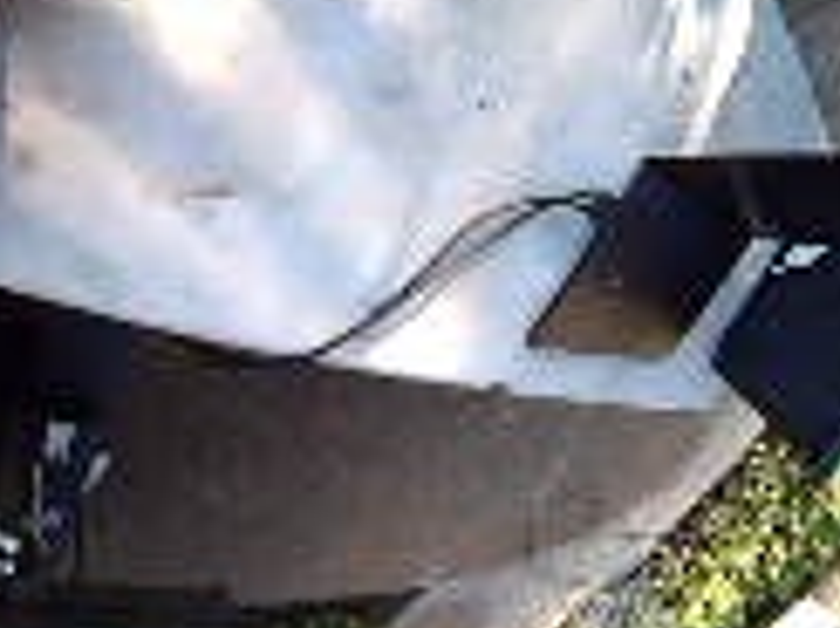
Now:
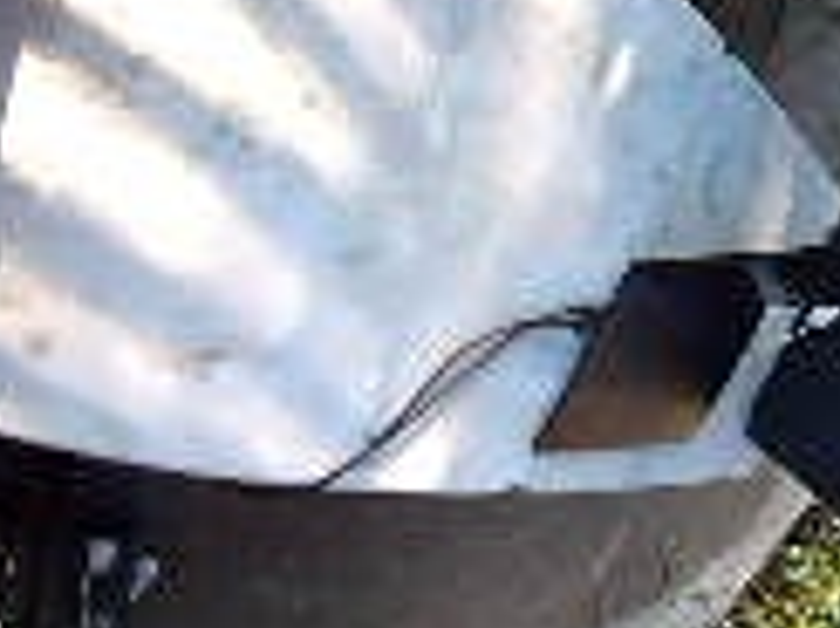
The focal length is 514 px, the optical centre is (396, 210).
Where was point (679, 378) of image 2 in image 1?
[667, 293]
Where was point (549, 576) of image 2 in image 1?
[491, 496]
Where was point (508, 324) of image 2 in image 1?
[527, 198]
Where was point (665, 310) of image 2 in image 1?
[668, 216]
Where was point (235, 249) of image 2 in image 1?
[264, 65]
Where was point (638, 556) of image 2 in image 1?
[576, 486]
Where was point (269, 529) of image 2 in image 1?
[219, 427]
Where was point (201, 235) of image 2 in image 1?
[229, 44]
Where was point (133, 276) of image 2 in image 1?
[147, 83]
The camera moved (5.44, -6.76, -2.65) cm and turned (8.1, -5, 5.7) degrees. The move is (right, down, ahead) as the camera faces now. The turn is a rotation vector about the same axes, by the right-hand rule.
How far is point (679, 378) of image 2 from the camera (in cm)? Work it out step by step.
Match in image 1: (667, 293)
Lens distortion: too large to triangulate
Estimated depth ≈ 60.3 cm
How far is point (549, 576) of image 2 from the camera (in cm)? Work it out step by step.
Match in image 1: (491, 496)
Lens distortion: too large to triangulate
Estimated depth ≈ 156.2 cm
